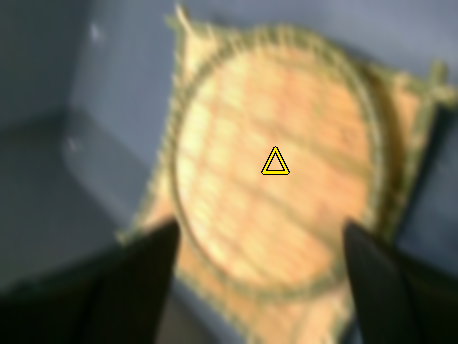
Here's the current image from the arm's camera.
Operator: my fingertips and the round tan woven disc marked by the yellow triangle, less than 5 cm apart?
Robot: No
